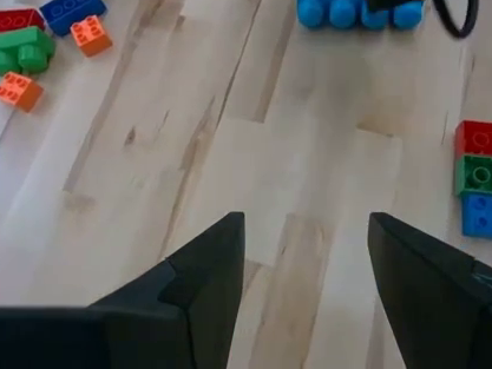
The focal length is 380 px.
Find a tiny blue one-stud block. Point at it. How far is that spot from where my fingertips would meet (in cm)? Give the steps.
Where the fingertips would meet: at (309, 227), depth ≈ 11.0 cm
Tiny blue one-stud block: at (486, 209), depth ≈ 30.1 cm
Ahead = object depth − fingertip depth = 30.1 − 11.0 = 19.1 cm
Right of the fingertips ≈ 15.9 cm
Down from the fingertips ≈ 2.0 cm
Distance = √(ahead² + right² + down²) = √(19.1² + 15.9² + 2.0²) = 24.9 cm
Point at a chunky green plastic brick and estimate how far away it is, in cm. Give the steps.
Location: (478, 172)
Opposite edges: (479, 156), (479, 192)
Span in pixels = 192 − 156 = 36 px
Actual span ≈ 3.0 cm
Depth = focal length × actual span / span in pixels = 380 × 3.0 / 36 = 31.7 cm
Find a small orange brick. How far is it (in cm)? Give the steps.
Location: (17, 91)
Opposite edges: (12, 104), (25, 77)
Span in pixels = √((25 − 12)² + (104 − 77)²) = 30 px
Actual span ≈ 3.1 cm
Depth = focal length × actual span / span in pixels = 380 × 3.1 / 30 = 39.3 cm
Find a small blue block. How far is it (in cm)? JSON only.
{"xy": [77, 4], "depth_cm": 43.2}
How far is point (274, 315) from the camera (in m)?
0.308
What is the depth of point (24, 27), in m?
0.421
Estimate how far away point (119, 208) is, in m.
0.356
